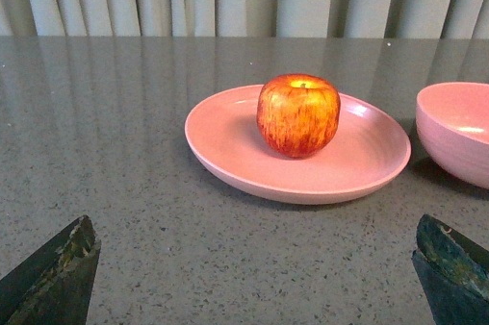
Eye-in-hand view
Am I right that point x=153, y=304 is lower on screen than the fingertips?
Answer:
Yes
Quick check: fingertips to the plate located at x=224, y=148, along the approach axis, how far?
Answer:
Around 22 cm
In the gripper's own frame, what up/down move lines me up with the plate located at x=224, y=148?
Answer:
Down 11 cm
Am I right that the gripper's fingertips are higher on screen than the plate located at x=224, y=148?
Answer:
No
